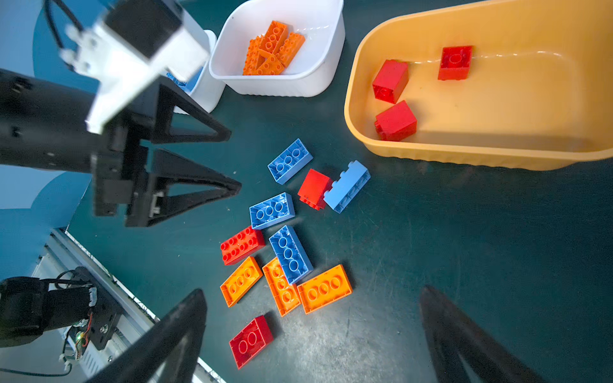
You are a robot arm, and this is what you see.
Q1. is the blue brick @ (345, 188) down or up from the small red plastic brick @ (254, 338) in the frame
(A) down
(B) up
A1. (B) up

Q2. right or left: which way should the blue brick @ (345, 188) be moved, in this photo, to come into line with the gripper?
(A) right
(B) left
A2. (B) left

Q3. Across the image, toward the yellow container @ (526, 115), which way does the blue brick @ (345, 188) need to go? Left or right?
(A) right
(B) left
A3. (A) right

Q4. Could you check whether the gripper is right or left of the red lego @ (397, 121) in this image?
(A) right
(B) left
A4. (B) left

